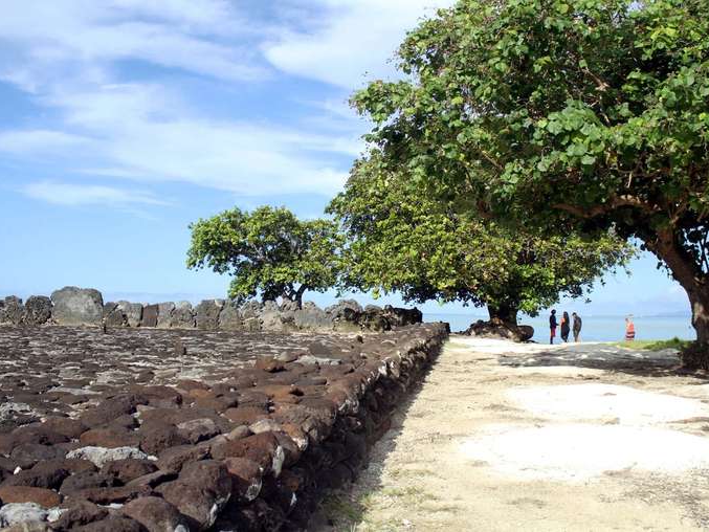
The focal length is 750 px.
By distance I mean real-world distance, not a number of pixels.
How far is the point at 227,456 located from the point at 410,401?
687cm

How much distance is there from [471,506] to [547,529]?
64 cm

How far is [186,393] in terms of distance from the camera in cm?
580

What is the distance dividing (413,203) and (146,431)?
982 inches

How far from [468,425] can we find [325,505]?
367 cm

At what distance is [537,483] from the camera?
600 cm

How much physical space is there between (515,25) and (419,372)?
598 centimetres

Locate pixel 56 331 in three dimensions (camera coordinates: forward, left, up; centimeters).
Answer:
(1789, 708, -155)

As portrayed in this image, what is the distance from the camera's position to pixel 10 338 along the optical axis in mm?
14125

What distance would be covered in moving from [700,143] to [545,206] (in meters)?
3.93

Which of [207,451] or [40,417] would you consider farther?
[40,417]

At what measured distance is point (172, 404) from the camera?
206 inches

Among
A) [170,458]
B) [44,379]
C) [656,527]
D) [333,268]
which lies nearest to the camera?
[170,458]

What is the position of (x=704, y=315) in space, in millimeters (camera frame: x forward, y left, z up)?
(15419, -7274, -1035)

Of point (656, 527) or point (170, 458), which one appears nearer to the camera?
point (170, 458)

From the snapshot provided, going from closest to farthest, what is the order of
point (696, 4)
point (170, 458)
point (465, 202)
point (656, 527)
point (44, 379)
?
point (170, 458) < point (656, 527) < point (44, 379) < point (696, 4) < point (465, 202)

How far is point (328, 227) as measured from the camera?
34592 mm

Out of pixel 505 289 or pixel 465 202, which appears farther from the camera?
pixel 505 289

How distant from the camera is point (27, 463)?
357cm

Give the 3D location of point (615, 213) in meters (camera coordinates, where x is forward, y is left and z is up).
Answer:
(14.86, -5.21, 1.06)

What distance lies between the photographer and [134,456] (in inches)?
147

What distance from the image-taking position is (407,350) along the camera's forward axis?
1196 centimetres

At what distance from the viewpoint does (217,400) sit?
210 inches
